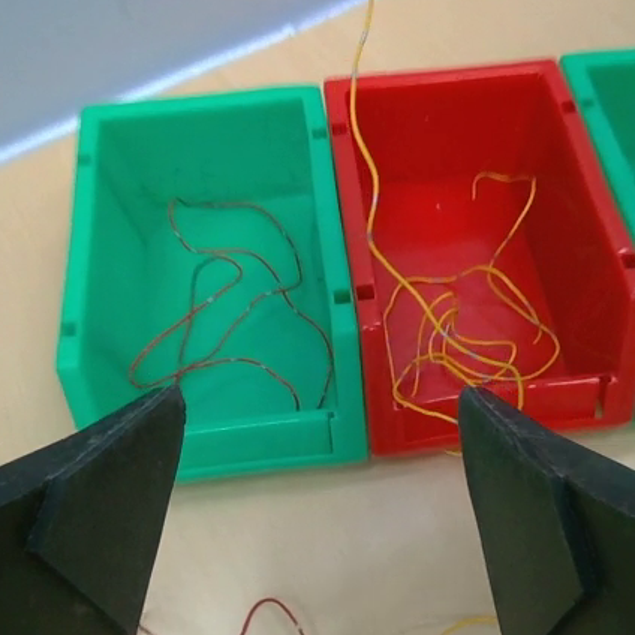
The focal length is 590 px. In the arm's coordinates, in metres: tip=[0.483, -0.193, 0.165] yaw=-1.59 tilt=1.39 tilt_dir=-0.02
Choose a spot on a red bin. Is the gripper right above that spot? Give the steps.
Red bin: at (442, 74)
Going straight down, the gripper lands at: (343, 514)
Gap right in the image ≈ 0.055 m
Gap up in the image ≈ 0.194 m
Image right, in the arm's axes = (cos(yaw), sin(yaw)) = (cos(-1.59), sin(-1.59)) = (-0.019, -1.000)
Image up, in the arm's axes = (-sin(yaw), cos(yaw)) = (1.000, -0.019)
Move = gap right × image right + gap up × image up = 0.055 × (-0.019, -1.000) + 0.194 × (1.000, -0.019) = (0.193, -0.059) m
New position = tip + move = (0.483, -0.193) + (0.193, -0.059) = (0.676, -0.252) m
Length of the move = √(0.193² + (-0.059)²) = 0.202 m
Lined up (within 0.02 m)? 0.202 ≥ 0.02, so no
